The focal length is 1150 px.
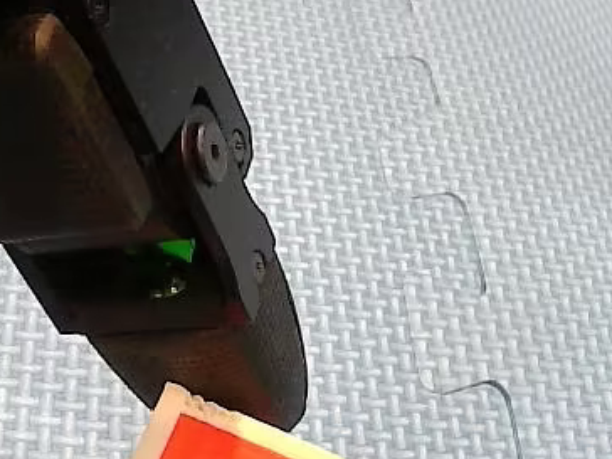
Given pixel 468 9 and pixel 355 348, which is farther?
pixel 468 9

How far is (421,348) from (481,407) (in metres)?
0.021

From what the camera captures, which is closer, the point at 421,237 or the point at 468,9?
the point at 421,237

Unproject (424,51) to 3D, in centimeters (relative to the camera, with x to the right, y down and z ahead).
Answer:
(3.7, -5.5, 33.6)

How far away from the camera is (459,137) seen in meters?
0.314

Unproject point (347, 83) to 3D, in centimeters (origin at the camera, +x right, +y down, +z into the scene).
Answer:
(1.3, -4.2, 32.0)

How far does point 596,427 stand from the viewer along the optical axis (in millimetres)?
261

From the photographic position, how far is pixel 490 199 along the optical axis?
0.300m

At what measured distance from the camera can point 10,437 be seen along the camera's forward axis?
224 millimetres

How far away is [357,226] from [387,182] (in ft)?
0.063

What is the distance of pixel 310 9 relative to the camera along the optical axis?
0.339 metres

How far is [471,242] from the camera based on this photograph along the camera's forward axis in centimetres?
28.8

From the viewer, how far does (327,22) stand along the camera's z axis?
336 mm

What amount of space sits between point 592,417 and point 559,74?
12.4 centimetres

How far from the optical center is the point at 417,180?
0.300 m

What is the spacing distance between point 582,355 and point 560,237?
3.6cm

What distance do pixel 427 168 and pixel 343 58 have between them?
47 mm

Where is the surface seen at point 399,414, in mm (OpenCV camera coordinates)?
(22, 41, 252)

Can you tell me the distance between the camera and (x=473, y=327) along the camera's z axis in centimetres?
27.1
